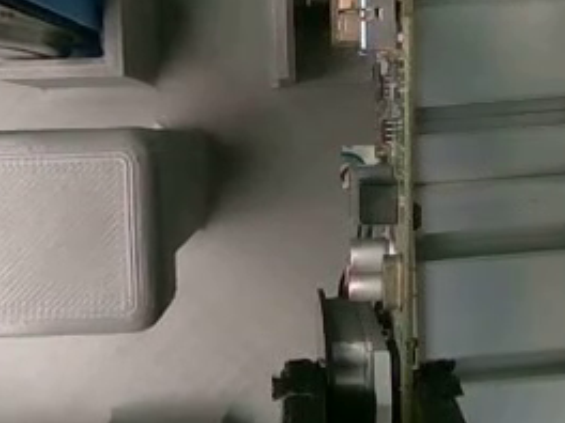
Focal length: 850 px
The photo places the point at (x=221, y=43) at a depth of 254 mm.
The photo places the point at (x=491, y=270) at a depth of 264 mm.
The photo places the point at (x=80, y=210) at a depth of 118 mm.
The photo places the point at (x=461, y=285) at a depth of 265 mm.
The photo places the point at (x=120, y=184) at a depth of 118 mm.
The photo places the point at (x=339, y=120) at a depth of 256 mm.
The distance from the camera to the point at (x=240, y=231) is 260 mm.
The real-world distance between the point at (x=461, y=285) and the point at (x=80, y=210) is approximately 171 mm.
